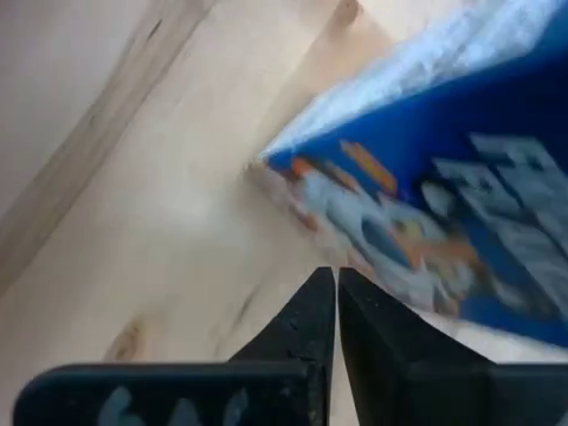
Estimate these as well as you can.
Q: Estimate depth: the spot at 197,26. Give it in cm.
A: 12.9
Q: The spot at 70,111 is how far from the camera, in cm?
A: 11.4
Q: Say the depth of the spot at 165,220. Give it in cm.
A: 12.4
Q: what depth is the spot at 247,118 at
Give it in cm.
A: 13.6
